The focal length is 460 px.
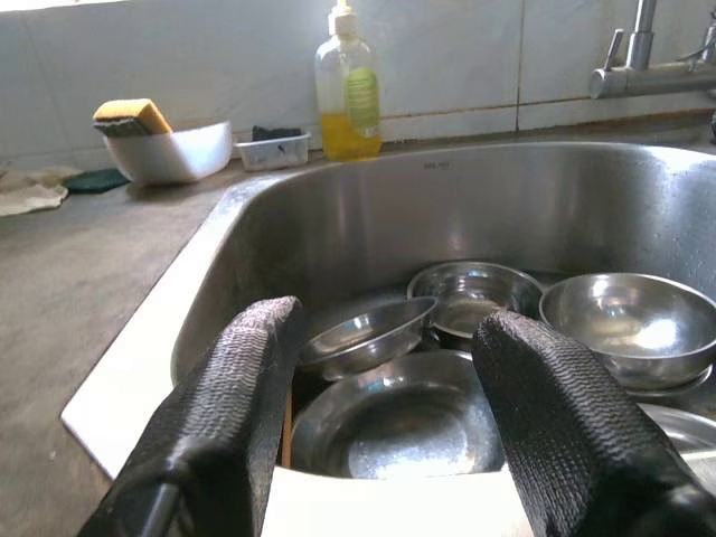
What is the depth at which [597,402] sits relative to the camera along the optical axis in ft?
0.213

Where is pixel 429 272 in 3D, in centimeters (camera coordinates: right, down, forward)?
(8.4, 0.7, 57.3)

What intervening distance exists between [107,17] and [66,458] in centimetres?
55.7

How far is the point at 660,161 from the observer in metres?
0.465

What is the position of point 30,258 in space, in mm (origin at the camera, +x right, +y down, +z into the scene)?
(-243, -6, 331)

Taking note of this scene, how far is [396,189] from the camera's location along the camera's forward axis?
55.2 cm

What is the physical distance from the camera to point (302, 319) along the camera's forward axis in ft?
0.356

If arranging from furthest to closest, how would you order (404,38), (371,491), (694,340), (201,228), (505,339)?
(404,38) > (694,340) > (201,228) > (371,491) > (505,339)

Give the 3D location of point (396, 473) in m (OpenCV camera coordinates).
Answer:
(0.026, 0.159, 0.347)

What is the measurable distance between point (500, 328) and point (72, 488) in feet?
0.431

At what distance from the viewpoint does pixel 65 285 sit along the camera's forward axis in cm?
27.7

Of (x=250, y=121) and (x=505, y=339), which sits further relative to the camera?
(x=250, y=121)

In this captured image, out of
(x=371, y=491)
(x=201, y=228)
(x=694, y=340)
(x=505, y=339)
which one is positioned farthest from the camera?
(x=694, y=340)

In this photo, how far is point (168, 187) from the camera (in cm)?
49.3

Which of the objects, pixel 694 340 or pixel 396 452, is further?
pixel 694 340

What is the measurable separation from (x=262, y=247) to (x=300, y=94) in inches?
9.74

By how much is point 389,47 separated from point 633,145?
300 mm

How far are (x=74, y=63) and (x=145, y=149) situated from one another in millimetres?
195

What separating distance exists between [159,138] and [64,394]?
13.59 inches

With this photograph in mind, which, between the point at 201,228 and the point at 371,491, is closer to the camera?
the point at 371,491

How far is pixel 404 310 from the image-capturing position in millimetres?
516

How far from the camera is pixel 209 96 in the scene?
0.560m

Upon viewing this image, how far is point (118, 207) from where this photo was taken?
0.443 meters
